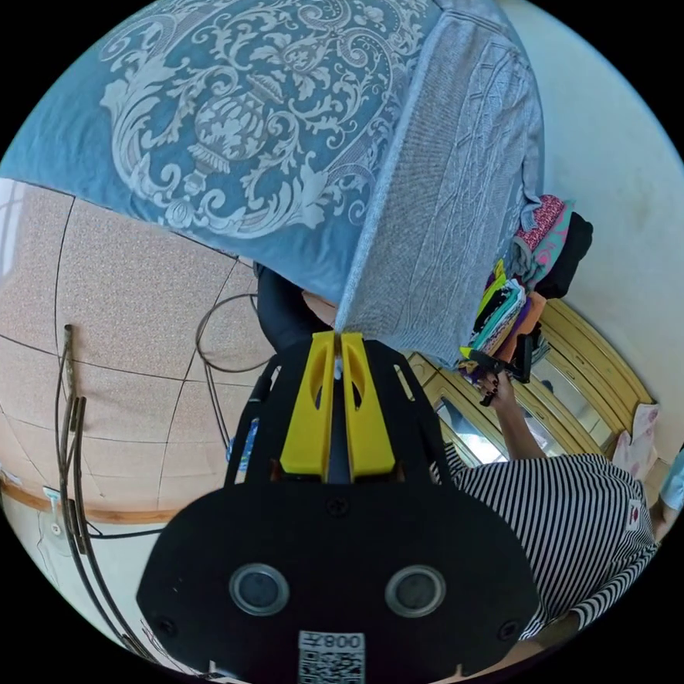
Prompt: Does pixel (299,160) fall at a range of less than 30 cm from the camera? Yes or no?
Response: Yes

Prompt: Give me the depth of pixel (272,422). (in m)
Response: 0.074 m.

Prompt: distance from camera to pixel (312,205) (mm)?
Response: 240 mm, roughly.

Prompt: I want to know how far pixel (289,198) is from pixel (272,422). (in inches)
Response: Approximately 9.8 in.

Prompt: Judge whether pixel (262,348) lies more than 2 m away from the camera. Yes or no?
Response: No

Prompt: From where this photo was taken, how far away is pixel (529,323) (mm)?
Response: Close to 759 mm.

